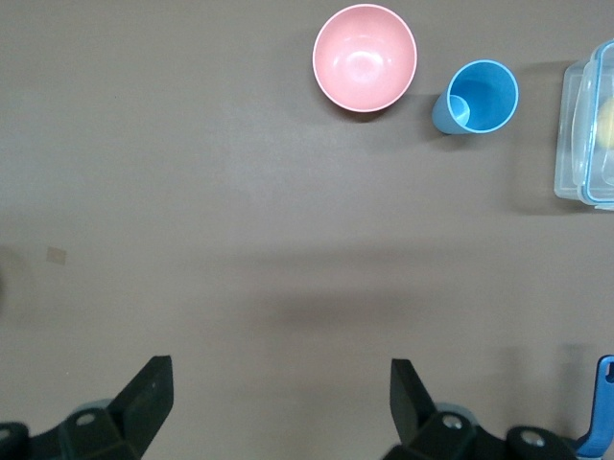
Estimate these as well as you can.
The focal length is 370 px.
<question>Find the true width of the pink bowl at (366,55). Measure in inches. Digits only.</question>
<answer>5.2</answer>
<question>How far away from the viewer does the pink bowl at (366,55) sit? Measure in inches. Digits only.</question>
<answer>20.3</answer>
